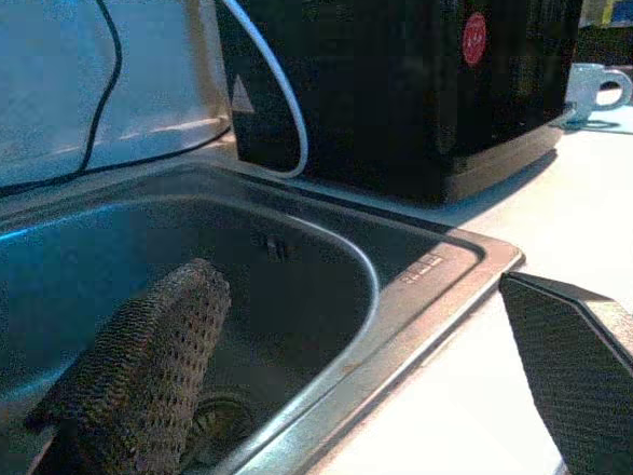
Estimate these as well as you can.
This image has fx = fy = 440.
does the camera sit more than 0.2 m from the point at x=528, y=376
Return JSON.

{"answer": false}

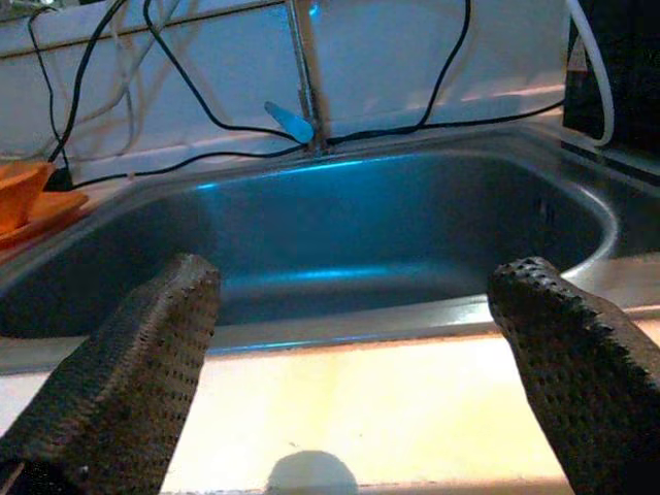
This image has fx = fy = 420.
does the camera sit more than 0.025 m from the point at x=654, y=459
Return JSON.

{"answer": true}

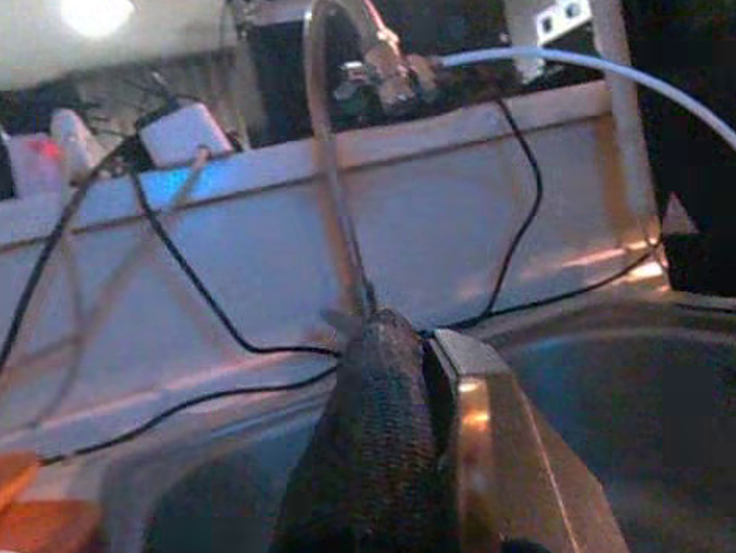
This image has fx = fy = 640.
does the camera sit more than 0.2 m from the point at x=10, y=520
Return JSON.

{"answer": true}

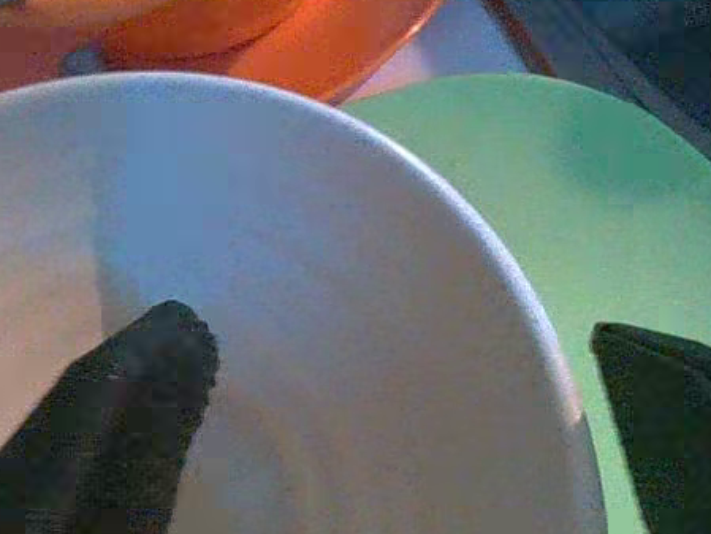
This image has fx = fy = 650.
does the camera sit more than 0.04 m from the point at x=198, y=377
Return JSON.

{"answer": true}

